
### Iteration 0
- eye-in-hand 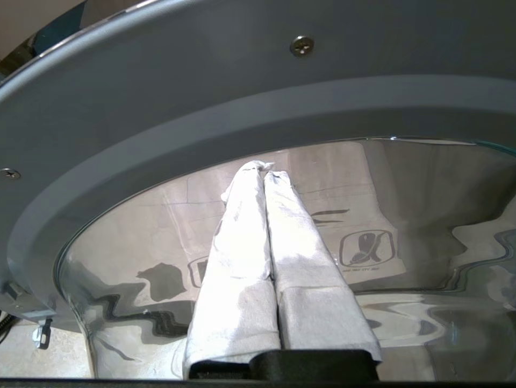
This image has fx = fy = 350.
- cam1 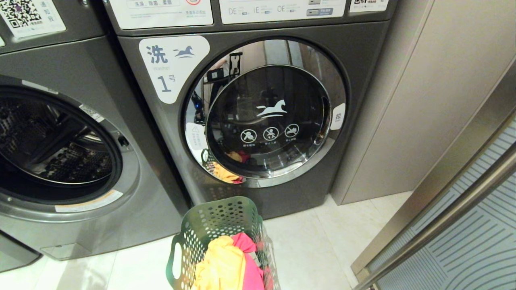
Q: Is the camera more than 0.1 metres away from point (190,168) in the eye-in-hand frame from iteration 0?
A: yes

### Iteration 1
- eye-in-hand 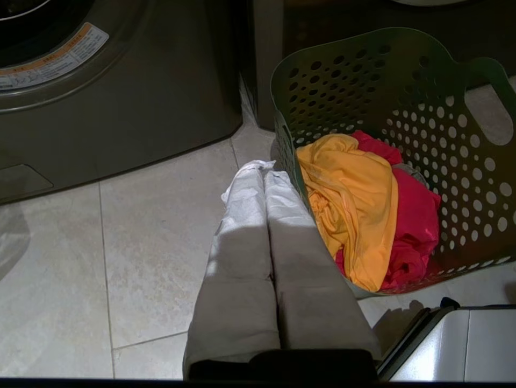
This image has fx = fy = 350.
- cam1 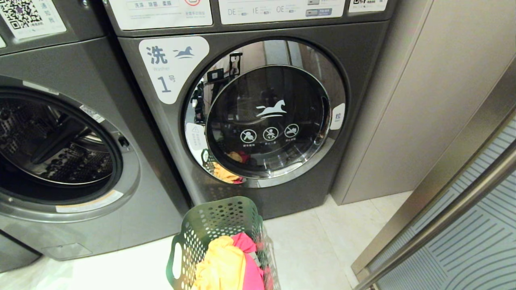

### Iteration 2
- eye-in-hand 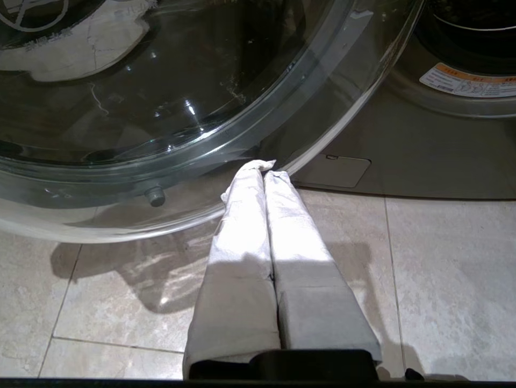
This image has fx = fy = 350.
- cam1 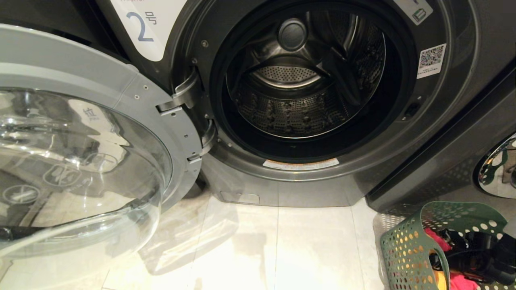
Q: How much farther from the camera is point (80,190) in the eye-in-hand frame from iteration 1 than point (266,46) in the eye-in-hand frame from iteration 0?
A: 0.680 metres
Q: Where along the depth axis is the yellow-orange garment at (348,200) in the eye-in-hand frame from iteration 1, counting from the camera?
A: 0.599 metres
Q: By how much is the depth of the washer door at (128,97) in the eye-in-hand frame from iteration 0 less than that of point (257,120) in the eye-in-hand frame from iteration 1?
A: 0.698 metres
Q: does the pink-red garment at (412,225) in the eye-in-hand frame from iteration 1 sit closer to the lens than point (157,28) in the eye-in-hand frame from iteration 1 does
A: no
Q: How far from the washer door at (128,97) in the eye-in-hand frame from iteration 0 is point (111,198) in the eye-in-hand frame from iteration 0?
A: 0.064 metres
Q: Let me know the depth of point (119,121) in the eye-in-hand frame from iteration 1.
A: 0.663 metres
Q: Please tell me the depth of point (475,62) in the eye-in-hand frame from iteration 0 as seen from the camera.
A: 0.154 metres
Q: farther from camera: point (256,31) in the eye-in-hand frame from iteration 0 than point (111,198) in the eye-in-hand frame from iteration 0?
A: no
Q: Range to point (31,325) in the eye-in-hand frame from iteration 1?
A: 0.687 metres
